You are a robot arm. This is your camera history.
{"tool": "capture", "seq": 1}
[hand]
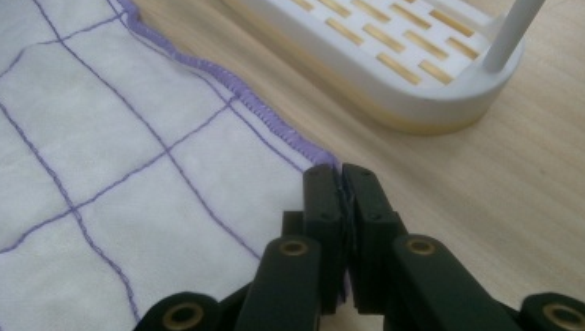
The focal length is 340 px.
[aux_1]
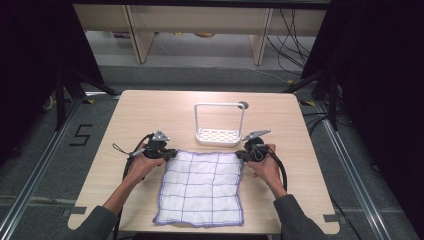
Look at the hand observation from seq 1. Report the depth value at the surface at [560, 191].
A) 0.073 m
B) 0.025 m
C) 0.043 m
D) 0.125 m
D)
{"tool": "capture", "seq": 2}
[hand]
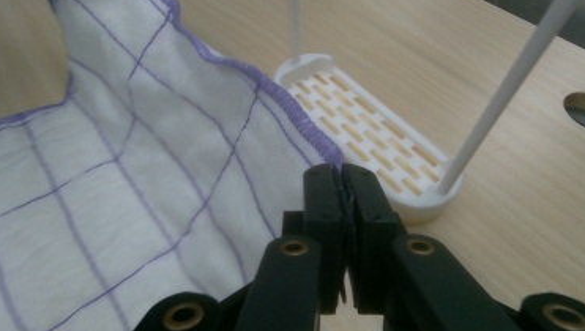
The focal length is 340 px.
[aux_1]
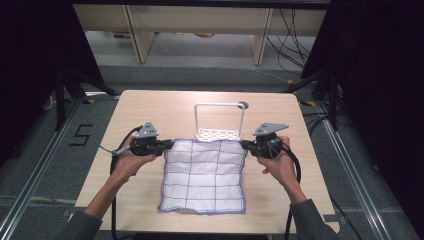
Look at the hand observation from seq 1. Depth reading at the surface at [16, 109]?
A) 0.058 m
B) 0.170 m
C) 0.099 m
B)
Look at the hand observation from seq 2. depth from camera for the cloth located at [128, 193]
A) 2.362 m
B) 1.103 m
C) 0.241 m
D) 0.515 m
C)
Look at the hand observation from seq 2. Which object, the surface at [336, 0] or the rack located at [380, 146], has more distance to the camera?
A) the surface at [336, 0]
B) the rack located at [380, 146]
A)
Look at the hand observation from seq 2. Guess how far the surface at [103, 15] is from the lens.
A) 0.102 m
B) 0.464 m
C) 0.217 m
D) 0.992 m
C)
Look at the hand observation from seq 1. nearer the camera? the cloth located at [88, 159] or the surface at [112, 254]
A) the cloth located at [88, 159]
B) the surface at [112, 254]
B)
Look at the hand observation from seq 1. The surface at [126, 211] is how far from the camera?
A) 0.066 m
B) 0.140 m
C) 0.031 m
B)
